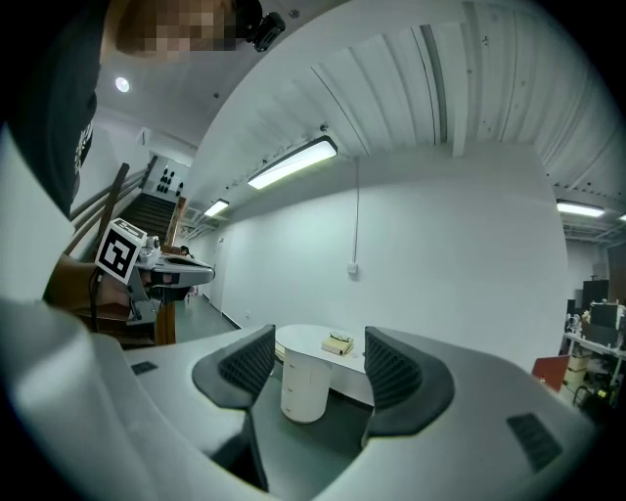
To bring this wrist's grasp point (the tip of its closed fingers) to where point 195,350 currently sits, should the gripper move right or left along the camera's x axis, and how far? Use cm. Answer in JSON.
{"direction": "left", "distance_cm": 5.6}

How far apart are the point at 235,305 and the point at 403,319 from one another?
112.62 inches

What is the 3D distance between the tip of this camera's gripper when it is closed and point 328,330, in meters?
1.324

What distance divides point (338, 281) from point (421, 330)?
2.809ft

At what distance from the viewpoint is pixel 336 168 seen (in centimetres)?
175.7

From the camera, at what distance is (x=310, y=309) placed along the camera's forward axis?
1589 millimetres

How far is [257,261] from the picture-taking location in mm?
2399

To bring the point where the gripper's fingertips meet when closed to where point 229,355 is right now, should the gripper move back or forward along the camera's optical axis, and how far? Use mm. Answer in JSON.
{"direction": "back", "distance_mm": 46}

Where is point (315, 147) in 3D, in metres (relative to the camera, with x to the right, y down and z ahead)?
(0.008, -0.910, 1.085)

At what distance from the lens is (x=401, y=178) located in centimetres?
123.9

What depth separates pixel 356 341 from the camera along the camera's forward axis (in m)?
1.038

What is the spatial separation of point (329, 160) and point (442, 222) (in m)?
1.498

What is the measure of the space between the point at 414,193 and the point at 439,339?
1259mm

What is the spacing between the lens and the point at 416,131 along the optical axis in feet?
3.418

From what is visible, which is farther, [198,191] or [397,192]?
[198,191]

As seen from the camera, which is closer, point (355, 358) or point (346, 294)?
point (355, 358)

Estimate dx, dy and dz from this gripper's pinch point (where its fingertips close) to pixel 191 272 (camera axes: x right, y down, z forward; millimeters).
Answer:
(-191, -24, 88)

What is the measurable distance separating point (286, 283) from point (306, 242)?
606 millimetres

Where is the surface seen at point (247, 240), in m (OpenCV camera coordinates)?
(-1.322, -0.282, 2.763)

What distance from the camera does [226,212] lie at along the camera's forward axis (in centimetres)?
385.1

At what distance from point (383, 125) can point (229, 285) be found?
3.714 meters

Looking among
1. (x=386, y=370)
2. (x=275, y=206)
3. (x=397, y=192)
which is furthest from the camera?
(x=275, y=206)

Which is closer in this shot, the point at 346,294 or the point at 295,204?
the point at 346,294

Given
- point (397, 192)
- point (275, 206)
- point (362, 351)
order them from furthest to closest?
1. point (275, 206)
2. point (397, 192)
3. point (362, 351)

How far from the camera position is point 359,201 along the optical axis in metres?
1.481

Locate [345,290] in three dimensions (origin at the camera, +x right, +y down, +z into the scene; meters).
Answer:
(0.305, 0.349, 1.394)

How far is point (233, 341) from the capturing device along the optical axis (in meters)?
0.076
